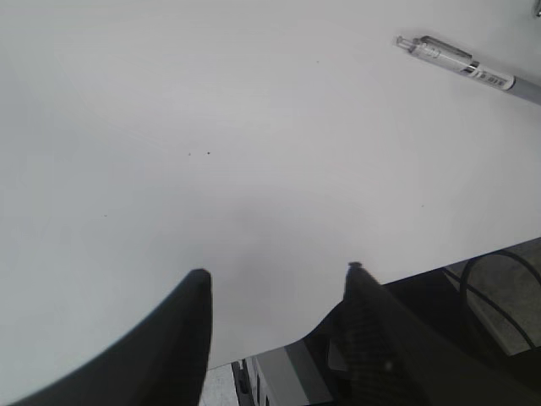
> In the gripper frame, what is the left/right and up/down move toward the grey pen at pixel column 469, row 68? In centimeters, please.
It's 14.0 centimeters right and 4.5 centimeters up.
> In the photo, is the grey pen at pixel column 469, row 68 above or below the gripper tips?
The grey pen at pixel column 469, row 68 appears above the gripper tips in the photo.
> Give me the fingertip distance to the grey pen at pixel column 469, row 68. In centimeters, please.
About 26.0 centimeters straight-line.
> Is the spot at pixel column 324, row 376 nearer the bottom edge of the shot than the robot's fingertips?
Yes.
